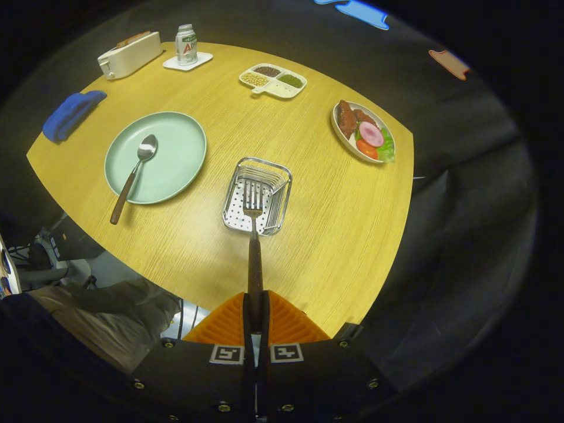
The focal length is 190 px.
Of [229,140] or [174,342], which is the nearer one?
[174,342]

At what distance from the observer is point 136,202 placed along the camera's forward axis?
25.4 centimetres

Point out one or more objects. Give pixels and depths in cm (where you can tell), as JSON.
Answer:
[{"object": "plate", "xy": [174, 158], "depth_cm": 30.6}, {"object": "spoon", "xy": [135, 173], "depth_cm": 26.1}, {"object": "fork", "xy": [254, 235]}, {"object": "wire cutlery holder", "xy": [275, 209]}]

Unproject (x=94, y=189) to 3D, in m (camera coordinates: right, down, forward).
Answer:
(-0.375, -0.059, 0.249)

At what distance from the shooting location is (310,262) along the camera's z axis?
0.350 meters

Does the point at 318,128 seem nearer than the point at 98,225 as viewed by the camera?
No

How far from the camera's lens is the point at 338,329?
1.139 feet

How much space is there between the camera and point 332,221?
37.7 centimetres

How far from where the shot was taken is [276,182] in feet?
1.063

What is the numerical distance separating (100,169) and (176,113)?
0.212 metres

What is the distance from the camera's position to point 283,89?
408 millimetres

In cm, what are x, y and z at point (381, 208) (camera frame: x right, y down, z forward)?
(24.1, -1.0, 42.2)

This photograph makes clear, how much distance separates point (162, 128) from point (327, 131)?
368 mm

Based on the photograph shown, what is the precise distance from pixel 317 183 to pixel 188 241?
0.901 feet

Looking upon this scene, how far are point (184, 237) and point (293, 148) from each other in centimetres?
28.9

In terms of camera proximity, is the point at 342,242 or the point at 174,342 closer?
the point at 174,342

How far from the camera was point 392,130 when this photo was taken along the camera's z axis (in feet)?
1.658

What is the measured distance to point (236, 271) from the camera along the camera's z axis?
12.25 inches
